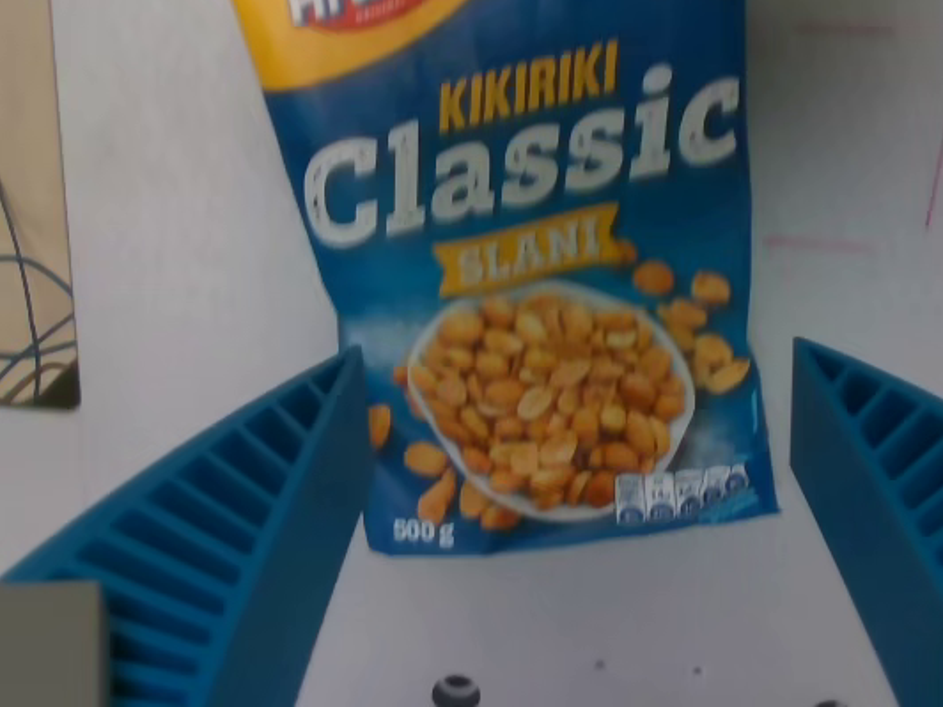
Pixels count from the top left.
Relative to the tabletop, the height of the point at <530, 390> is one inch.
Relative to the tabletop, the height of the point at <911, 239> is zero inches.
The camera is thirteen inches above the tabletop.
